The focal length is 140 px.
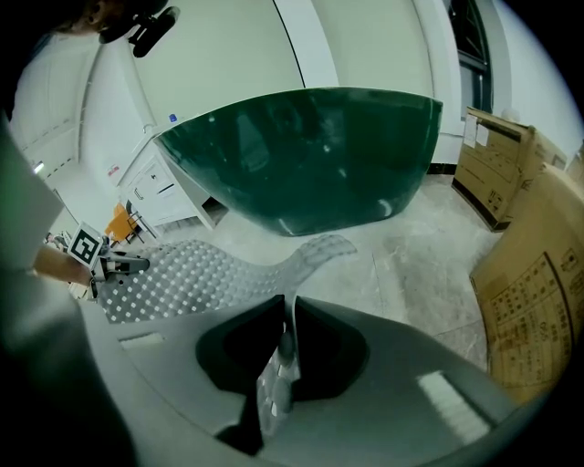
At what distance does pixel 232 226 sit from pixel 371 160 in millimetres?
866

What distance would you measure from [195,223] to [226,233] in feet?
1.747

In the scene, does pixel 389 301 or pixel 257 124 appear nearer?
pixel 257 124

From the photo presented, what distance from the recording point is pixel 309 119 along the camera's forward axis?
0.272 meters

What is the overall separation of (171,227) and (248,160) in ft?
5.268

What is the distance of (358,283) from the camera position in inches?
16.77

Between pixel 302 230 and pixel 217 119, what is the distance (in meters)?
0.506

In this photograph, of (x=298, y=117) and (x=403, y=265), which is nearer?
(x=298, y=117)

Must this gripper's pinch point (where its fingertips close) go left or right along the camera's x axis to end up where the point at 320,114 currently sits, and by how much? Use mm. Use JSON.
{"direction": "right", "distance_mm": 79}

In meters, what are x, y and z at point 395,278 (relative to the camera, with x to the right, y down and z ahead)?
(0.360, 0.166, 0.390)

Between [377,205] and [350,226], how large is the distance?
15.4 centimetres

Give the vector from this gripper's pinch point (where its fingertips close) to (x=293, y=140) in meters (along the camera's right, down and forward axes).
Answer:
(0.016, -0.279, 0.204)

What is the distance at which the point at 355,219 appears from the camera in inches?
22.16

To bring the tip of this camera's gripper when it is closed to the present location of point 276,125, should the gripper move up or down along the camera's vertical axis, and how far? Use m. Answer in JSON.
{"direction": "up", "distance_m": 0.302}

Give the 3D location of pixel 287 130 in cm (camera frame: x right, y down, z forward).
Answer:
(-0.4, -24.0, 29.3)

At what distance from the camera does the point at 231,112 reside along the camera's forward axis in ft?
0.839

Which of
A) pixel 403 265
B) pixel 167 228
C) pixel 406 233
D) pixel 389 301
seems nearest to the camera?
pixel 389 301

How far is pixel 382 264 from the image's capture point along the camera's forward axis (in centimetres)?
44.2

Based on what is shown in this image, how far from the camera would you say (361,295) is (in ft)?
1.284

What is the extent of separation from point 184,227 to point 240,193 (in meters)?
1.119

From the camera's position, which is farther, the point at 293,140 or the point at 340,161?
the point at 340,161

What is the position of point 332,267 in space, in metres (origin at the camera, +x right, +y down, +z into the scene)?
(0.161, 0.142, 0.498)

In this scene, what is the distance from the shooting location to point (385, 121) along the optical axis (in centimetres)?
26.2

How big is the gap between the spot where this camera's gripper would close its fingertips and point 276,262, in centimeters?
49.4

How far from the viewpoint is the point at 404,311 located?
0.309m

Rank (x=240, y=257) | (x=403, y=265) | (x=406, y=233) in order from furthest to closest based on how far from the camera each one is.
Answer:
(x=240, y=257) > (x=406, y=233) > (x=403, y=265)

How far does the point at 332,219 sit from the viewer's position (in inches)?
22.04
